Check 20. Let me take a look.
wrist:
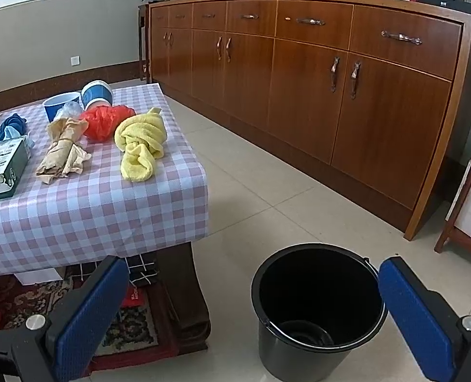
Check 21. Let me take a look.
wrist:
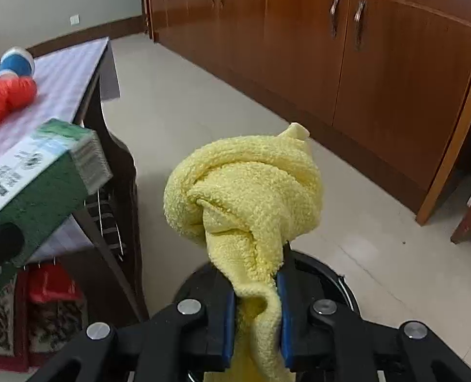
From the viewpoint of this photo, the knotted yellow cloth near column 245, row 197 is 0.3 ft away.
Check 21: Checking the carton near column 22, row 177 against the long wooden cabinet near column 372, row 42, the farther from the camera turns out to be the long wooden cabinet.
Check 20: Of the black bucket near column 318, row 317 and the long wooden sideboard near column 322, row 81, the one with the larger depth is the long wooden sideboard.
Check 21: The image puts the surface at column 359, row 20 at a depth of 2.1 ft.
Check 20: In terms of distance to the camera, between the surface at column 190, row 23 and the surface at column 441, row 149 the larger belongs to the surface at column 190, row 23.
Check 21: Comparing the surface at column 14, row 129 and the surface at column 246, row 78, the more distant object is the surface at column 246, row 78.
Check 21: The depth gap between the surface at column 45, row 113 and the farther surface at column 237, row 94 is 3.4 ft.
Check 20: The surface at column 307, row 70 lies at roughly 3.5 ft from the camera.
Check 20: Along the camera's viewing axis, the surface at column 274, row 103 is 4.2 ft out.
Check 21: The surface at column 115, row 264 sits 1.4 ft from the camera.
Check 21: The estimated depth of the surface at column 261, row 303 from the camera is 0.3 ft.
